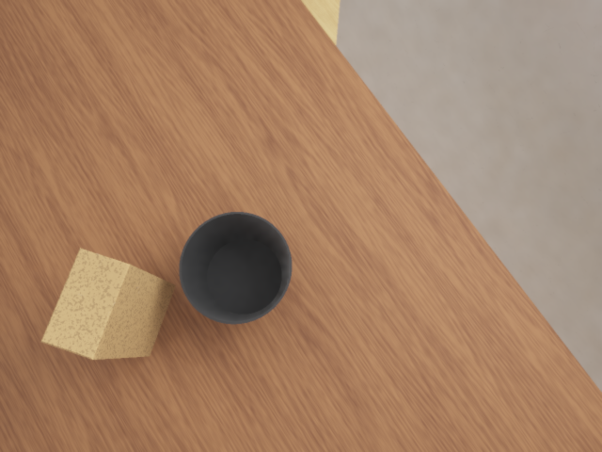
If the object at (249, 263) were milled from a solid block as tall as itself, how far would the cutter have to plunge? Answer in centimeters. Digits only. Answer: 4.5
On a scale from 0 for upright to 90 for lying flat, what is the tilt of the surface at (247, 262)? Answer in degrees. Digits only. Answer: 90
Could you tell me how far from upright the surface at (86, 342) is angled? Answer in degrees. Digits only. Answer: 90
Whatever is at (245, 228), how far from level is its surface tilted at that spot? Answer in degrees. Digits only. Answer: 80
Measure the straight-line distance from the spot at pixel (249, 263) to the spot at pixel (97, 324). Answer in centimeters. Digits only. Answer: 12.2
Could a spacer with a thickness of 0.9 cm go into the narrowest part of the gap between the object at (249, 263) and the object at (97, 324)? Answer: Yes.
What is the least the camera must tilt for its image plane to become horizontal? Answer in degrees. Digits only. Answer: 13
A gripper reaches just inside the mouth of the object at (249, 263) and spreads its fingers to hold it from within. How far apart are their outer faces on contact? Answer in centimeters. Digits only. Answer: 6.7
